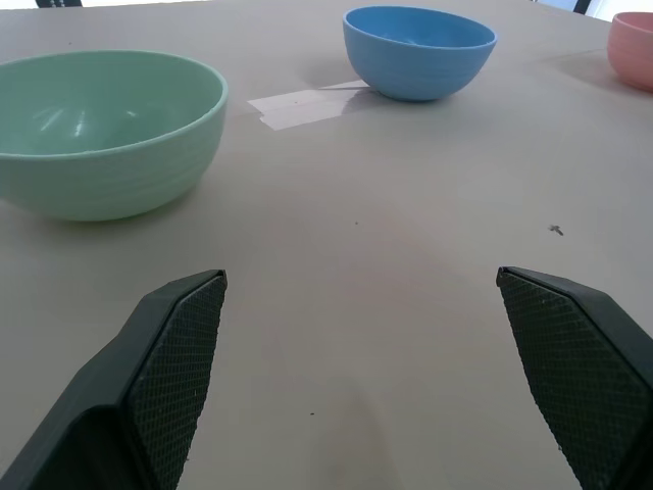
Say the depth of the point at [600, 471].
Approx. 65 millimetres.
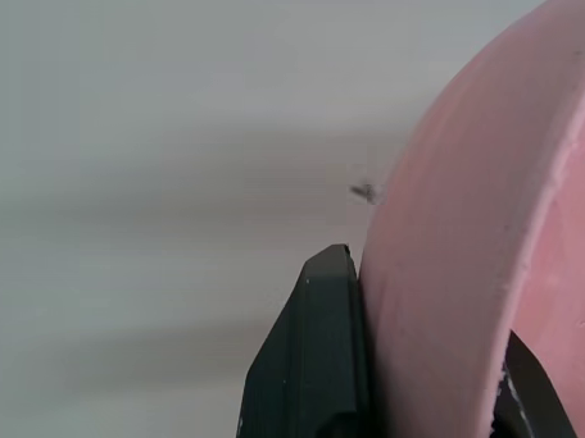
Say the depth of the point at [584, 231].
Approx. 141 millimetres.
